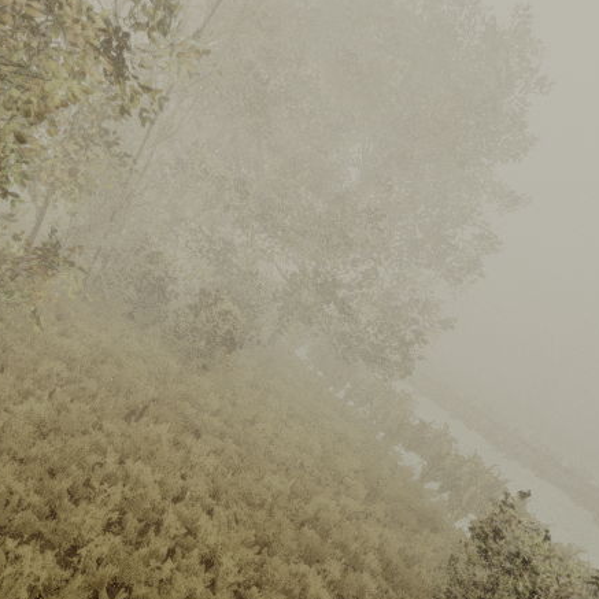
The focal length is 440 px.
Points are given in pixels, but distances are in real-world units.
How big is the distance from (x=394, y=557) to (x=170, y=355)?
7414 mm

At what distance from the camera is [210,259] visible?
616 inches

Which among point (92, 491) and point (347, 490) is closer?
point (92, 491)

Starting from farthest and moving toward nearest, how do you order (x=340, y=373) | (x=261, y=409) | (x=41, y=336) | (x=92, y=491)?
1. (x=340, y=373)
2. (x=261, y=409)
3. (x=41, y=336)
4. (x=92, y=491)

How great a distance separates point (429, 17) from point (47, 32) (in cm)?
1419

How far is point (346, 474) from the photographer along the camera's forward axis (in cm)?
1140

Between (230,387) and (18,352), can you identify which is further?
(230,387)

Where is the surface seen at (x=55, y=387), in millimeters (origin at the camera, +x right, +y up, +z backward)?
(-4786, -1730, -7993)

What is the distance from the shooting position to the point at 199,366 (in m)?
12.3

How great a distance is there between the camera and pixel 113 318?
12450 millimetres

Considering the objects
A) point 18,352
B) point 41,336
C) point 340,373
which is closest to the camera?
point 18,352

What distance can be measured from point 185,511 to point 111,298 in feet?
28.1

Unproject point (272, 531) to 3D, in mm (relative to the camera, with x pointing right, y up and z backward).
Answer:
(-496, -3970, -7364)

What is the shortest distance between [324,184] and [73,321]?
429 inches

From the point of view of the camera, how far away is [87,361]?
8892 mm

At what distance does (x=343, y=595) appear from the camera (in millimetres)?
7645

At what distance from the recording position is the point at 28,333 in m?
9.11

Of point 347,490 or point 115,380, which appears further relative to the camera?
point 347,490

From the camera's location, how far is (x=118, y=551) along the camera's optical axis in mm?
5474

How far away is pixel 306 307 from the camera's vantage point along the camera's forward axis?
1568 centimetres

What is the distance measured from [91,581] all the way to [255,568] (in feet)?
9.51

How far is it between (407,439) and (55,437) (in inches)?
591
